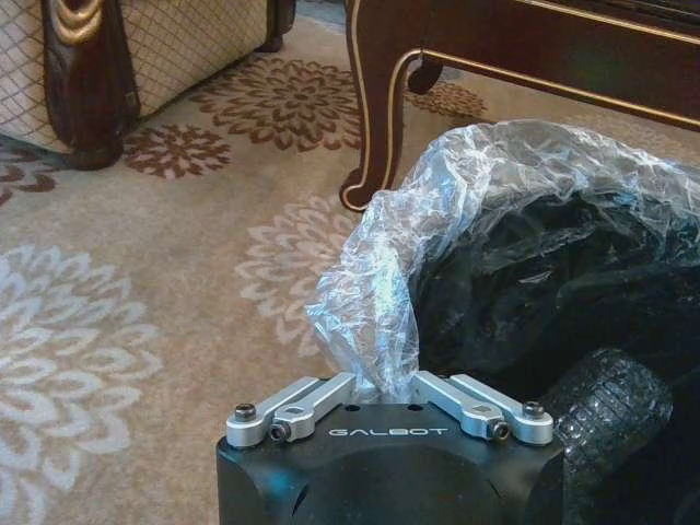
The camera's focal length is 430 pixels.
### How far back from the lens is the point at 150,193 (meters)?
0.799 m

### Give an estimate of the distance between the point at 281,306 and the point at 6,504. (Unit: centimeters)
37.3 cm

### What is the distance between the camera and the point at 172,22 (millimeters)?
881 mm

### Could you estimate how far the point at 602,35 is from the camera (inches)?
22.2 in

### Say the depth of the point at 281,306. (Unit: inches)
25.9 in

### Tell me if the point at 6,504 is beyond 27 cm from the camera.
yep

